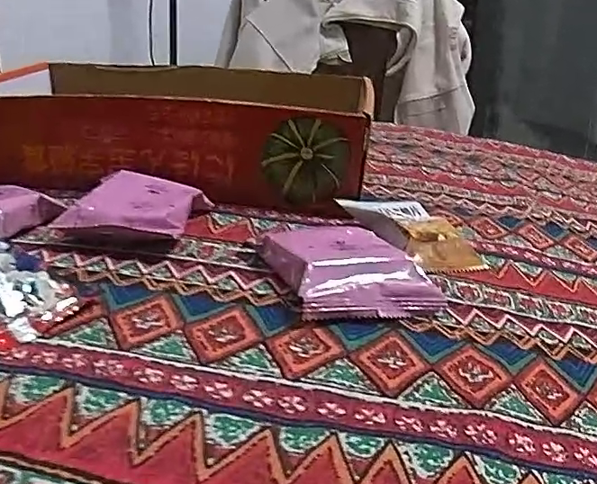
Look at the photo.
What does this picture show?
Shiny wrapped packets and a cardboard box sit on a brightly patterned cloth, with pale fabric hanging in the background.
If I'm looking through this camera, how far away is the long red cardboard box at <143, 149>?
Around 16.8 inches.
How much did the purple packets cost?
The photo doesn't show a price, so I can't tell.
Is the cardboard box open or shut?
The cardboard box is open at the top.
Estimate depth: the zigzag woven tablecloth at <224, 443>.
The zigzag woven tablecloth at <224, 443> sits about 8.0 inches away.
